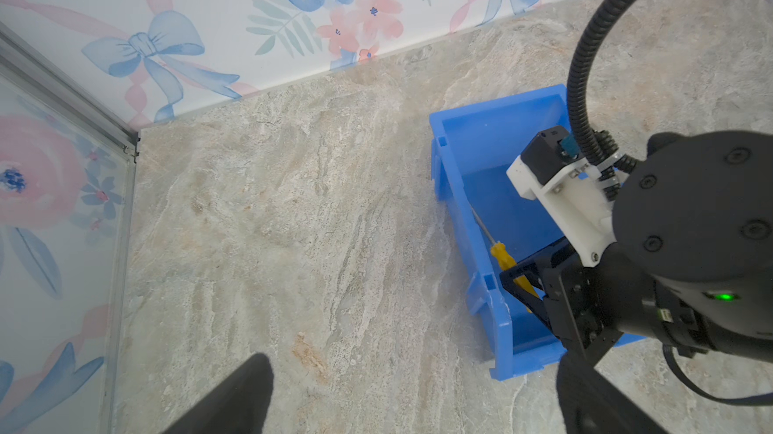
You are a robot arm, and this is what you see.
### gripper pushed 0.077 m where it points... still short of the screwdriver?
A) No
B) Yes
B)

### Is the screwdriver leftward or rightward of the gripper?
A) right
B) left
A)

